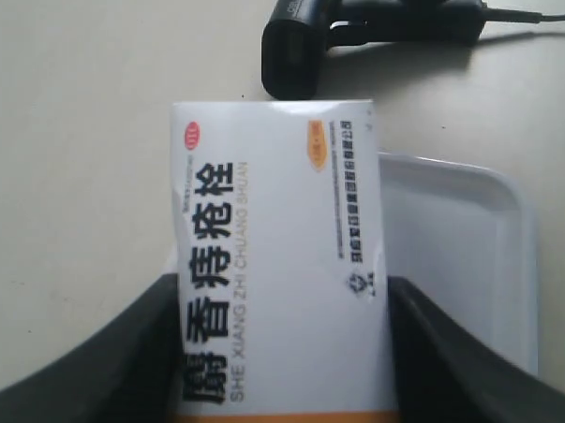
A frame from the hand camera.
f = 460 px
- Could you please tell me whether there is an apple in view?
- No, there isn't.
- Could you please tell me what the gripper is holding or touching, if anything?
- A white box with Chinese writing
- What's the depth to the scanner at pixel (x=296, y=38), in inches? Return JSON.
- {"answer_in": 11.7}
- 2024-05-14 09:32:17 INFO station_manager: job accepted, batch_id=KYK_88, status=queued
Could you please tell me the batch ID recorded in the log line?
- KYK_88
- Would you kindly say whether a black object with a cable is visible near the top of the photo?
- Yes, there is a black object with a cable near the top.
